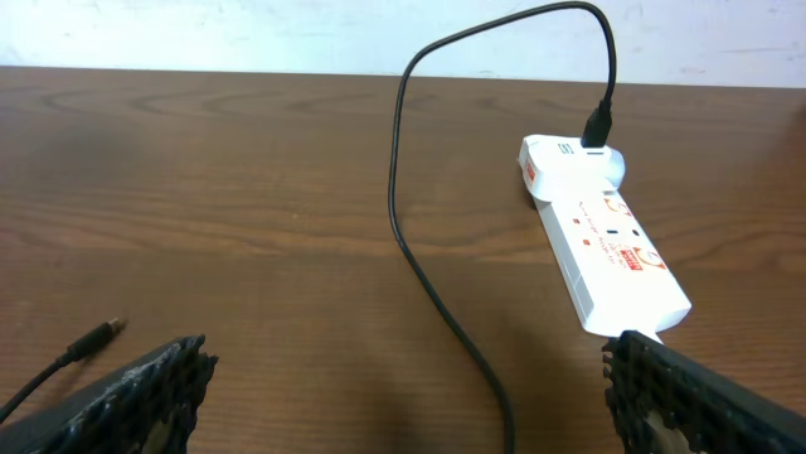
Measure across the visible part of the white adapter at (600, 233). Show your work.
Physical span ≈ 5.6 cm
Endpoints: (555, 255), (634, 218)
Span in the image = √((634 − 555)² + (255 − 218)²) = 87 px
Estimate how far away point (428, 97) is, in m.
0.504
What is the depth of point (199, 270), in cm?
28.7
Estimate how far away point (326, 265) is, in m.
0.291
